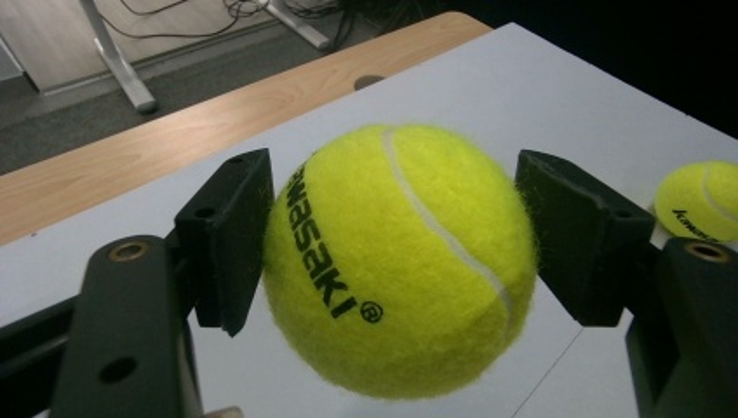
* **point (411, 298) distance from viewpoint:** 8 cm
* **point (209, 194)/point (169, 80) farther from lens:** point (169, 80)
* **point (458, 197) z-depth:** 8 cm
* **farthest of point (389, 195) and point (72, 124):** point (72, 124)
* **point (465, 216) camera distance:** 8 cm
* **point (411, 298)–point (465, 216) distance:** 2 cm
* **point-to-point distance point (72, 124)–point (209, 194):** 156 cm
